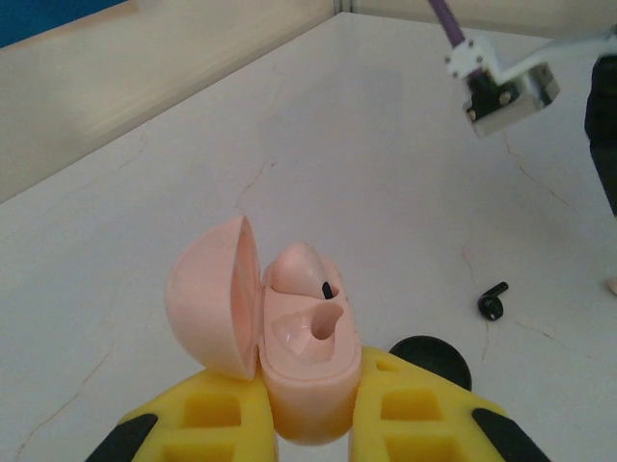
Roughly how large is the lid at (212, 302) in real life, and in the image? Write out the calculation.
Physical size ≈ 3.0 cm
Edge pixels: (210, 369), (216, 227)
Size in the image = √((216 − 210)² + (369 − 227)²) = 142 px
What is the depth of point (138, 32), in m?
0.492
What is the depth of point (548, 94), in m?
0.198
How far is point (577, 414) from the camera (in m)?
0.203
